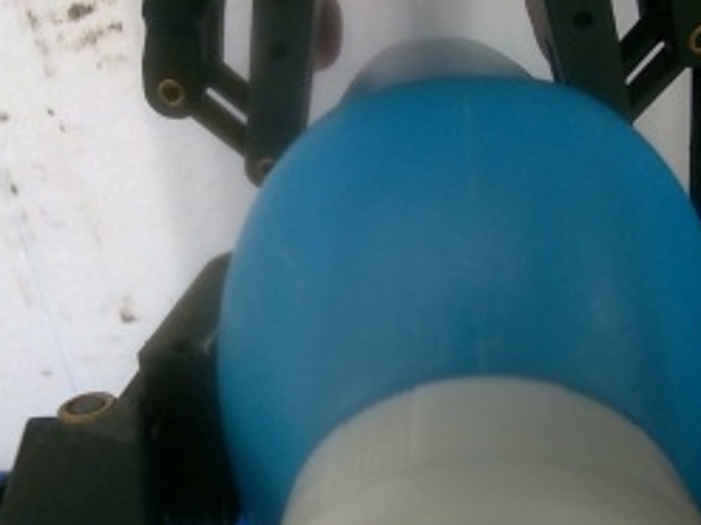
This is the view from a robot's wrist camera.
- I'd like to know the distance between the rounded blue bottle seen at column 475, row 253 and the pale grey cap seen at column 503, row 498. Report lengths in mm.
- 26 millimetres
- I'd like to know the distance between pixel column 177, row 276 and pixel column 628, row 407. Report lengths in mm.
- 252 millimetres
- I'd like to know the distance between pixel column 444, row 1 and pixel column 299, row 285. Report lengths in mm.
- 202 millimetres
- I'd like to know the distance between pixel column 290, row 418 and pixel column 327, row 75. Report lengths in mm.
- 206 millimetres
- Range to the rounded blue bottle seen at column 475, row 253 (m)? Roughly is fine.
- 0.06 metres
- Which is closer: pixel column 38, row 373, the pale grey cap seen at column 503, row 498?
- the pale grey cap seen at column 503, row 498
